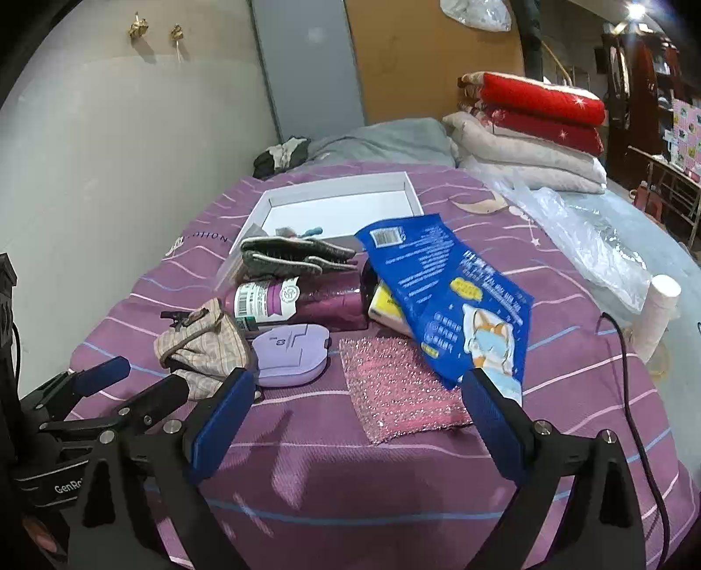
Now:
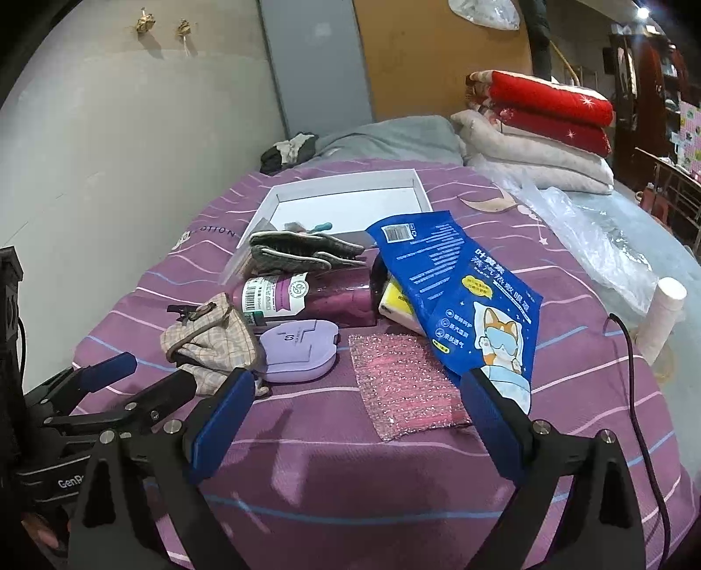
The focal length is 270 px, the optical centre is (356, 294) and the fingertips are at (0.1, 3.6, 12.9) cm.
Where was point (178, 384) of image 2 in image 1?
[170, 389]
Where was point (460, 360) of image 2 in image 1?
[449, 363]
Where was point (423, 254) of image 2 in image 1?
[412, 258]
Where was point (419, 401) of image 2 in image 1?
[408, 404]
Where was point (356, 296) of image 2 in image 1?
[347, 300]
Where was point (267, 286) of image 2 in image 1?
[259, 291]
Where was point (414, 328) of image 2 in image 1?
[403, 331]
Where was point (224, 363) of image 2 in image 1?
[216, 368]
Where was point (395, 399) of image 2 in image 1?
[384, 402]
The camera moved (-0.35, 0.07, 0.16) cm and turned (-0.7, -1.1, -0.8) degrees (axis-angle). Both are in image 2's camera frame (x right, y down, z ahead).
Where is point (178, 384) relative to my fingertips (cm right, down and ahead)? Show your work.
Same point in image 1: (170, 389)
Lens distortion: too large to triangulate
Estimated depth ≈ 11.6 cm
Right of the camera ≈ -9.6 cm
Down from the camera ≈ 4.9 cm
From the fingertips = (right, down, depth) - fingertips = (-9.6, 4.9, 11.6) - (0.1, 3.6, 12.9) = (-9.7, 1.3, -1.3) cm
Would the fingertips close on that exact spot? no
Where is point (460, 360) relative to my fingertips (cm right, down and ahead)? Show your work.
Same point in image 1: (449, 363)
Lens distortion: small
Without the rotation = (449, 363) rotated by (0.7, 1.1, 0.8) degrees = (454, 361)
Disparity in x = 454 - 460 = -6 px, too small to triangulate
Estimated depth ≈ 14.4 cm
Right of the camera ≈ 6.0 cm
Down from the camera ≈ 3.8 cm
From the fingertips = (right, down, depth) - fingertips = (6.0, 3.8, 14.4) - (0.1, 3.6, 12.9) = (5.9, 0.2, 1.5) cm
Would the fingertips close on that exact spot? no
